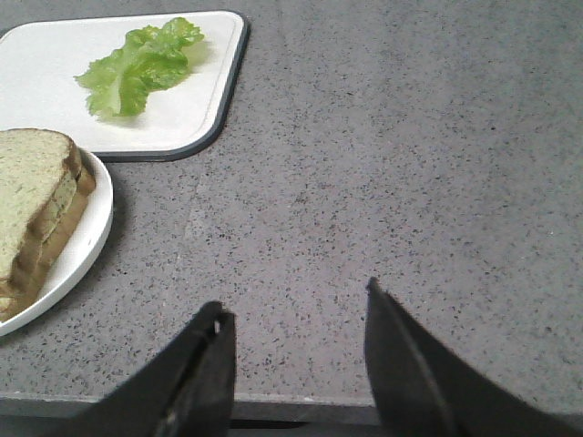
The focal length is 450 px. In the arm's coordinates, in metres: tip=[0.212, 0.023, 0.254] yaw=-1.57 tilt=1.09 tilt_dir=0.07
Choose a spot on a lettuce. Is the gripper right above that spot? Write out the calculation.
Lettuce: at (150, 63)
Where the gripper would land: below the picture
Gap right in the picture ~ -0.155 m
Gap up in the picture ~ 0.349 m
Picture right, in the arm's axes = (cos(yaw), sin(yaw)) = (cos(-1.57), sin(-1.57)) = (0.001, -1.000)
Picture up, in the arm's axes = (-sin(yaw), cos(yaw)) = (1.000, 0.001)
Move = gap right * picture right + gap up * picture up = -0.155 * (0.001, -1.000) + 0.349 * (1.000, 0.001) = (0.349, 0.155) m
New position = tip + move = (0.212, 0.023) + (0.349, 0.155) = (0.561, 0.178) m
Distance to move = sqrt(0.349**2 + 0.155**2) = 0.382 m
Lined up (within 0.02 m)? 0.382 >= 0.02, so no
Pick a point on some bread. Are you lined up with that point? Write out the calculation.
Bread: at (47, 184)
Where the gripper would land: below the picture
Gap right in the picture ~ -0.190 m
Gap up in the picture ~ 0.174 m
Picture right, in the arm's axes = (cos(yaw), sin(yaw)) = (cos(-1.57), sin(-1.57)) = (0.001, -1.000)
Picture up, in the arm's axes = (-sin(yaw), cos(yaw)) = (1.000, 0.001)
Move = gap right * picture right + gap up * picture up = -0.190 * (0.001, -1.000) + 0.174 * (1.000, 0.001) = (0.174, 0.190) m
New position = tip + move = (0.212, 0.023) + (0.174, 0.190) = (0.386, 0.213) m
Distance to move = sqrt(0.174**2 + 0.190**2) = 0.258 m
Lined up (within 0.02 m)? 0.258 >= 0.02, so no
